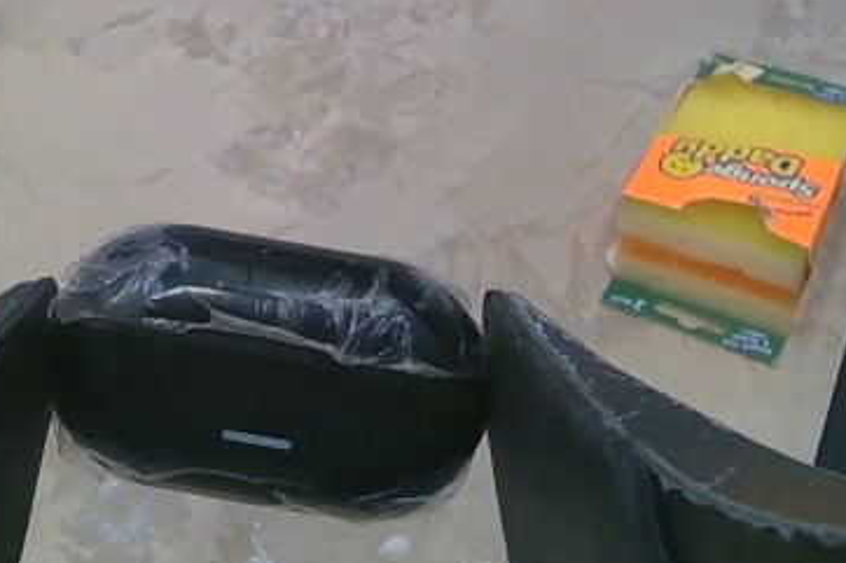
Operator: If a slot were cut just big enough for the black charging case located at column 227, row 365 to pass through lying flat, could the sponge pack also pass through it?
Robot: no
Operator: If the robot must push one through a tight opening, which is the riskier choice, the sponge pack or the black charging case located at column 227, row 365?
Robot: the sponge pack
